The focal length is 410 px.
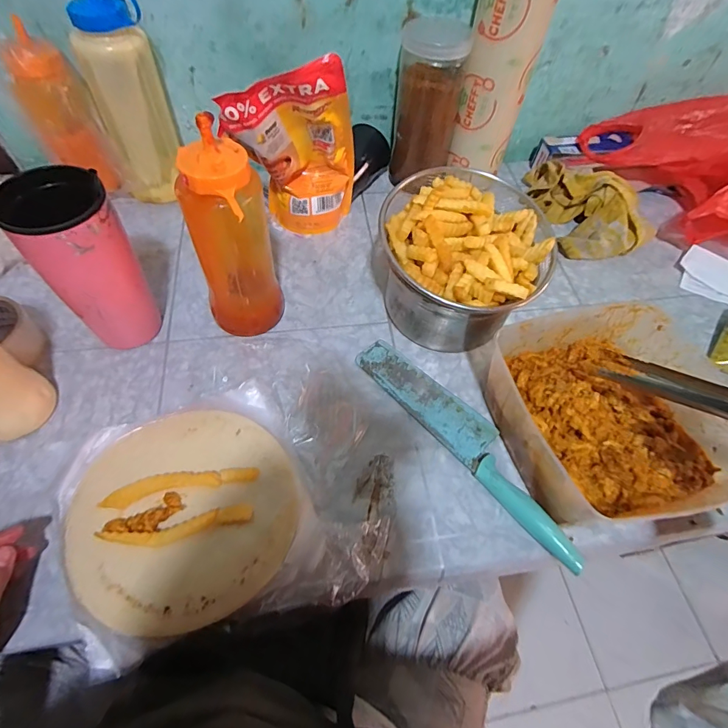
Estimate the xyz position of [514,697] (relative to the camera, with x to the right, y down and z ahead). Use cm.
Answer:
(34.9, 77.3, 95.4)

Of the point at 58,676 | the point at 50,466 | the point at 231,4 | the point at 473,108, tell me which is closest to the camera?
the point at 50,466

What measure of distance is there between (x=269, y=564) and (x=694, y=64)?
0.928m

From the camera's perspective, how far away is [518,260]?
0.439 meters

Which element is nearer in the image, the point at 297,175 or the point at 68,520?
the point at 68,520

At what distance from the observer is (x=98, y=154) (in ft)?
1.830

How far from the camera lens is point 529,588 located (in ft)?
3.483

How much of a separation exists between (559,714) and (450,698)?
0.708 m

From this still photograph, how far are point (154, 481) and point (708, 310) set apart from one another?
0.729 m

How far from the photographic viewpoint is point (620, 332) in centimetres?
46.9

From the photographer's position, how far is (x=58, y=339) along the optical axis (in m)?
0.482

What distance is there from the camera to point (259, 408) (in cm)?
43.9

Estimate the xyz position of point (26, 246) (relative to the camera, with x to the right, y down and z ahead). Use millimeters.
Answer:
(-278, -97, 339)

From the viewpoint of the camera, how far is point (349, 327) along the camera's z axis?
1.718ft

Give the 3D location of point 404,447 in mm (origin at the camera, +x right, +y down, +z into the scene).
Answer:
(43, 89, 441)

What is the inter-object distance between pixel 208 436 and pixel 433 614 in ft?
1.097

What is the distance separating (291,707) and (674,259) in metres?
0.743

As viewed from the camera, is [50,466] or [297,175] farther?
[297,175]

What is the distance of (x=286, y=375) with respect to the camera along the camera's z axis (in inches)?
18.75

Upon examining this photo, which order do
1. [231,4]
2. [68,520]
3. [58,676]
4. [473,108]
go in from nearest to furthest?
[68,520]
[58,676]
[231,4]
[473,108]

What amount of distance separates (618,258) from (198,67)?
25.70 inches

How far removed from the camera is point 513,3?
0.474 m

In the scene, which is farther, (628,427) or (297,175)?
(297,175)
